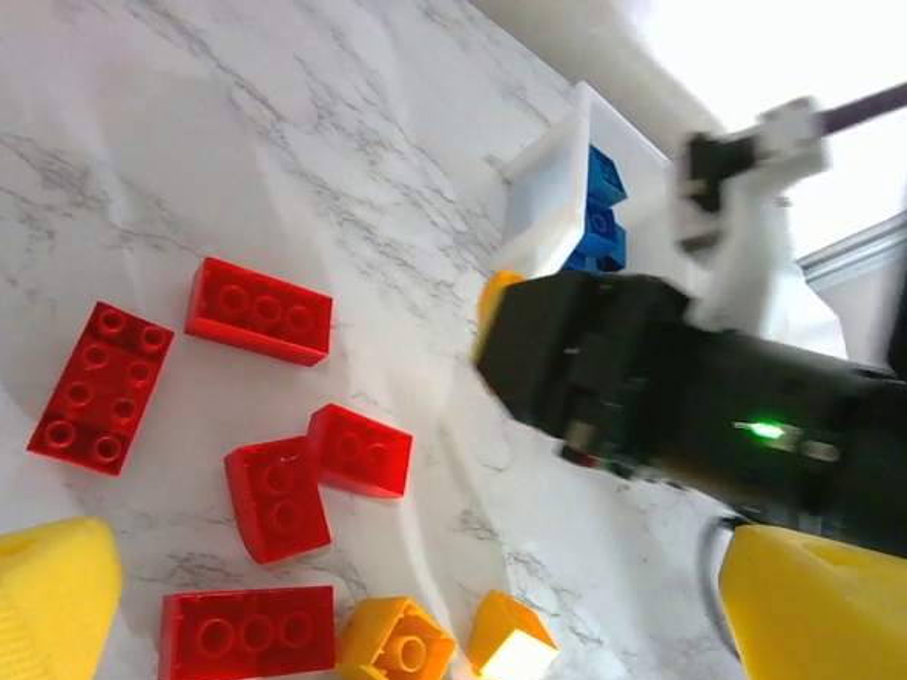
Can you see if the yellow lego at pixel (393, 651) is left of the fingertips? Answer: yes
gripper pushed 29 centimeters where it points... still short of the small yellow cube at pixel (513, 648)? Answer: no
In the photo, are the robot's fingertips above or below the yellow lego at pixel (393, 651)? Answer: above
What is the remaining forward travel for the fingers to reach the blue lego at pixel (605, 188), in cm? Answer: 34.8 centimeters
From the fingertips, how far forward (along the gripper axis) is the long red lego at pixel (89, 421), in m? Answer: 0.110 meters
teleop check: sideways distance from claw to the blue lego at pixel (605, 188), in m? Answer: right: 0.123 meters
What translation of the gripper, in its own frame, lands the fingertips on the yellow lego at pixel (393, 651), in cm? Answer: left: 1.0 centimeters / down: 14.2 centimeters / forward: 8.2 centimeters
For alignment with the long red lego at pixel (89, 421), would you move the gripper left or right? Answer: left
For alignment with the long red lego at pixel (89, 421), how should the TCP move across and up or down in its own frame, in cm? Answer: left: 12.2 centimeters / down: 5.3 centimeters
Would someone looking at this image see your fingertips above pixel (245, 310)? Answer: no
